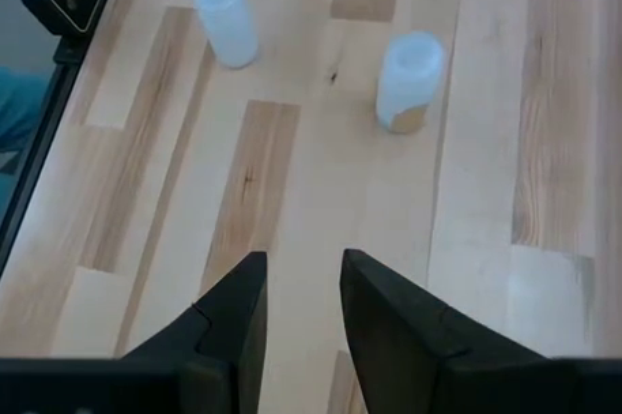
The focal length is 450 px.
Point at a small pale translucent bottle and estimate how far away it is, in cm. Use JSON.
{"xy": [411, 75], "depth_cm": 23.5}
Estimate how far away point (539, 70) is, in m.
0.287
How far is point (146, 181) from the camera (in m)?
0.306
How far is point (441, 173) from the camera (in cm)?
27.6
